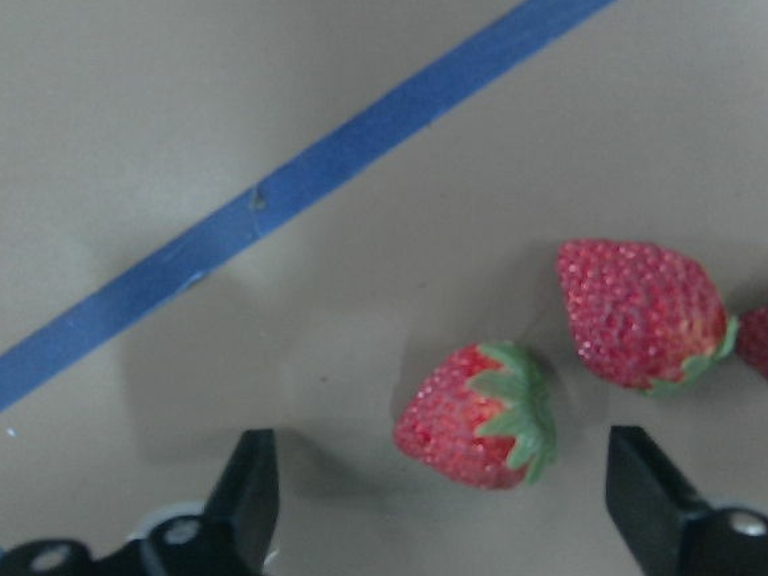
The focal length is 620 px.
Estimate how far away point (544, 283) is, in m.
0.146
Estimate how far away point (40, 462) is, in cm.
13.7
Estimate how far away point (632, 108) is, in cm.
13.6
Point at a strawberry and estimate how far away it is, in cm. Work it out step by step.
Pixel: (476, 424)
Endpoints: (428, 377), (551, 460)
Apparent size = √((551 − 428)² + (460 − 377)²) = 148 px
Real size ≈ 3.1 cm
Depth = focal length × real size ÷ apparent size = 620 × 3.1 ÷ 148 = 13.0 cm
